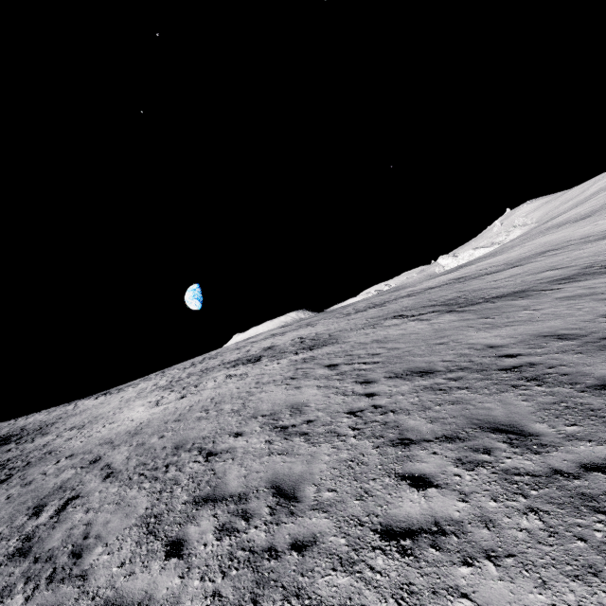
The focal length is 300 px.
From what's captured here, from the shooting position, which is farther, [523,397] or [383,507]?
[523,397]

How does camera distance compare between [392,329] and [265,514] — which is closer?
[265,514]

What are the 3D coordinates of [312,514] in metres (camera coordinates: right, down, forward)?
(0.16, 3.34, 4.79)

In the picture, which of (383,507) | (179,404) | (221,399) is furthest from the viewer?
(179,404)

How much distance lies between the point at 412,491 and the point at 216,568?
10.0 feet

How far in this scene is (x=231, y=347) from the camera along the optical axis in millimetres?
55250

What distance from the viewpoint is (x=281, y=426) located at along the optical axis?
867 centimetres

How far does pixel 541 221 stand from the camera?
77188 millimetres

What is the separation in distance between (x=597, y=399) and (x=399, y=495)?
4.17m

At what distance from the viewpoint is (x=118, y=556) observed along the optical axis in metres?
5.28

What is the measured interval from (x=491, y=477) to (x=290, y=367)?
492 inches

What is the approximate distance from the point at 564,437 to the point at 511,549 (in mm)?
2413

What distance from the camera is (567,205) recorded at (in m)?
73.0

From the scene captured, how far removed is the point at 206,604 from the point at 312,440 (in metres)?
3.76

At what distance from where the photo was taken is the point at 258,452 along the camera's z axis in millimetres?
7551

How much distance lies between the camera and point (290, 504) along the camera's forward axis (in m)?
5.21

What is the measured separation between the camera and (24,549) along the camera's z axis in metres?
6.51

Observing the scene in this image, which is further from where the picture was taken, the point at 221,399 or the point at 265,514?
the point at 221,399

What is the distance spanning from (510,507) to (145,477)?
27.9 ft

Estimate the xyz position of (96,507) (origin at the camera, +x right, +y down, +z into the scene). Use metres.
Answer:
(-5.06, 5.02, 7.41)

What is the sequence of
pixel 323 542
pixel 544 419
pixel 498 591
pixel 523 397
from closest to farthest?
pixel 498 591 → pixel 323 542 → pixel 544 419 → pixel 523 397

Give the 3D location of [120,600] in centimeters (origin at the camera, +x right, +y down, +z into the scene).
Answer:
(-258, 421, 428)

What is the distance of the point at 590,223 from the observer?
37719 millimetres
